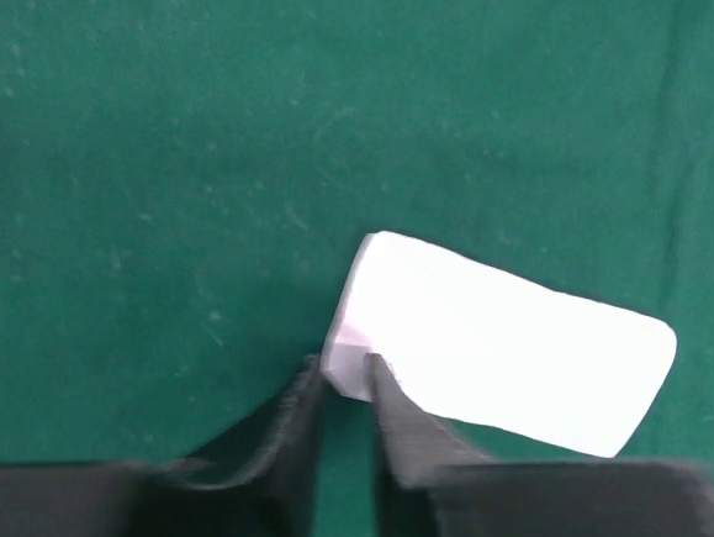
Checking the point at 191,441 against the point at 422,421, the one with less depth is the point at 422,421.
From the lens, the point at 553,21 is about 14 cm away.
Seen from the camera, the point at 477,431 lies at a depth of 16 cm.
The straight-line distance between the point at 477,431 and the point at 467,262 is 6 cm.
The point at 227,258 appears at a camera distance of 14 cm.
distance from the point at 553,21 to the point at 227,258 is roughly 12 cm
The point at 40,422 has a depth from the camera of 14 cm.
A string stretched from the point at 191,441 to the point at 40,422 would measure 4 cm.
